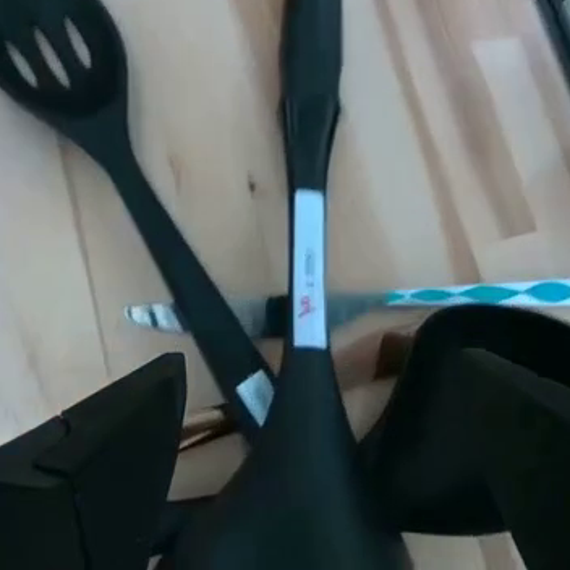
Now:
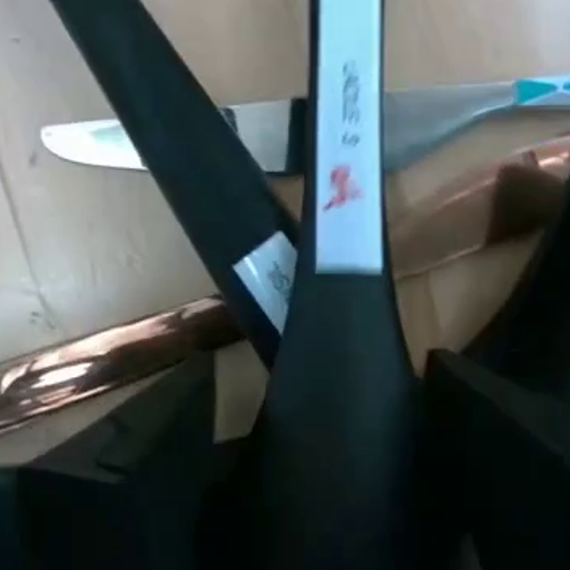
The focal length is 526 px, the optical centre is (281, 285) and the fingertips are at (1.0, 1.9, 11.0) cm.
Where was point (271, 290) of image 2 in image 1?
[256, 403]
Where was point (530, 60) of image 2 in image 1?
[392, 280]
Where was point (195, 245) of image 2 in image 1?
[212, 373]
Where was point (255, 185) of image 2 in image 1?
[246, 342]
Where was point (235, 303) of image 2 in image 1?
[235, 409]
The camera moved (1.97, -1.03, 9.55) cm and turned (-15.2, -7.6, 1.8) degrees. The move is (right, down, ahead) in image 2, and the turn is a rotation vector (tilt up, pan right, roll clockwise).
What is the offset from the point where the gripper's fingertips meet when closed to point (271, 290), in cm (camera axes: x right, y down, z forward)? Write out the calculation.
Same point in image 1: (256, 403)
Lens distortion: small
With the camera's turn undone = (256, 403) rotated by (15.2, 7.6, -1.8) degrees = (328, 261)
Parallax in x = 328 - 271 = 57 px
Pixels from centre = 328 - 281 = 47 px
Depth = (focal length * move right - pixels from centre * move ahead) / parallax = (526 * 1.97 - 47 * 9.55) / 57 = (1036.22 - 448.85) / 57 = 587.37 / 57 = 10.3 cm
Right of the camera = (x - centre x) * depth / focal length = (271 - 281) * 10.3 / 526 = -0.2 cm
Down from the camera = (y - centre y) * depth / focal length = (290 - 285) * 10.3 / 526 = 0.1 cm
Offset = (right, down, depth) - fingertips = (-0.2, 0.1, 10.3) - (1.0, 1.9, 11.0) = (-1.2, -1.8, -0.7) cm
Between the fingers? no
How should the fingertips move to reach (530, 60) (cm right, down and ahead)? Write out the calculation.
Same point in image 1: (392, 280)
Lens distortion: small
With the camera's turn undone = (392, 280) rotated by (15.2, 7.6, -1.8) degrees = (472, 128)
Parallax in y = 128 - 60 = 68 px
Pixels from centre = 128 - 285 = -157 px
Depth = (focal length * move down - pixels from centre * move ahead) / parallax = (526 * (-1.03) - (-157) * 9.55) / 68 = (-541.78 - (-1499.35)) / 68 = 957.57 / 68 = 14.1 cm
Right of the camera = (x - centre x) * depth / focal length = (530 - 281) * 14.1 / 526 = 6.7 cm
Down from the camera = (y - centre y) * depth / focal length = (60 - 285) * 14.1 / 526 = -6.0 cm
Offset = (right, down, depth) - fingertips = (6.7, -6.0, 14.1) - (1.0, 1.9, 11.0) = (5.7, -7.9, 3.1) cm
Between the fingers? no
